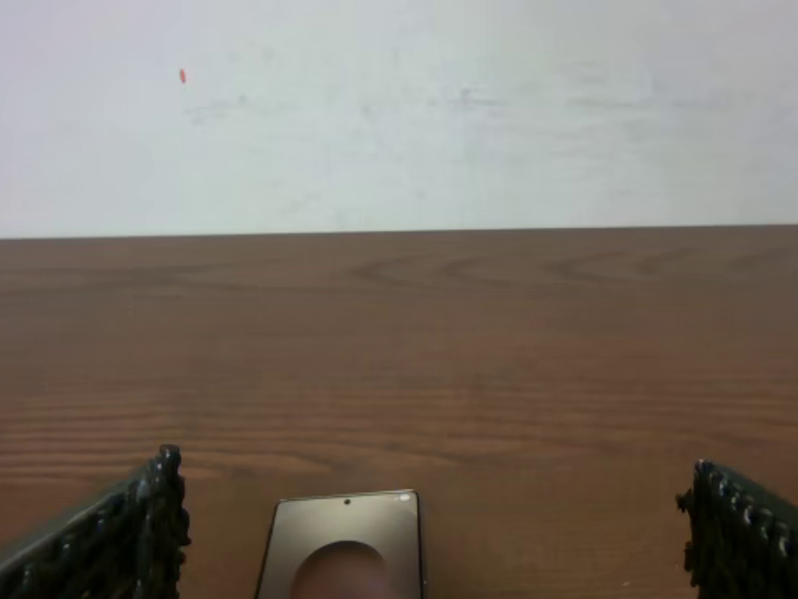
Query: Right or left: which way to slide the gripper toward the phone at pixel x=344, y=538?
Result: left
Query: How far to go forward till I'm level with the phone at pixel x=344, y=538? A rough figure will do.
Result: approx. 12 cm
